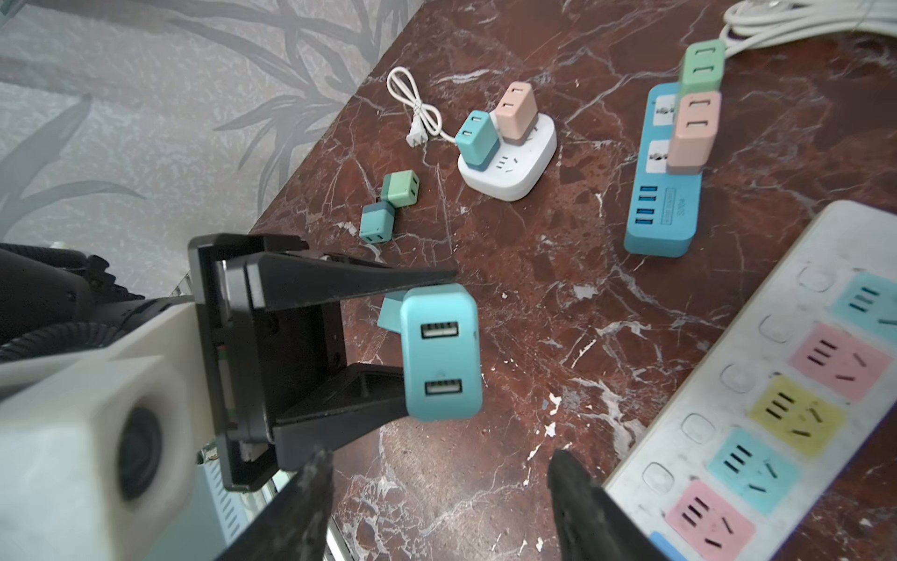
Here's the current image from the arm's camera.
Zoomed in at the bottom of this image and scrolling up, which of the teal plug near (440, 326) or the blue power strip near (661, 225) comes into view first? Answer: the teal plug
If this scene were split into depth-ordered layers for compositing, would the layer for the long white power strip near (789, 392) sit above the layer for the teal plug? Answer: no
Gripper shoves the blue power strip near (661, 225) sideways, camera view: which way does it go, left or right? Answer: right
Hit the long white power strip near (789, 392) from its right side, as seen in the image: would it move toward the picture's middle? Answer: yes
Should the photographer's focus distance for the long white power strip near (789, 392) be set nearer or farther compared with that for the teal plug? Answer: farther
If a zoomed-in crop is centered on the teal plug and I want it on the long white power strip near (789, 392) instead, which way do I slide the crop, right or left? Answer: right
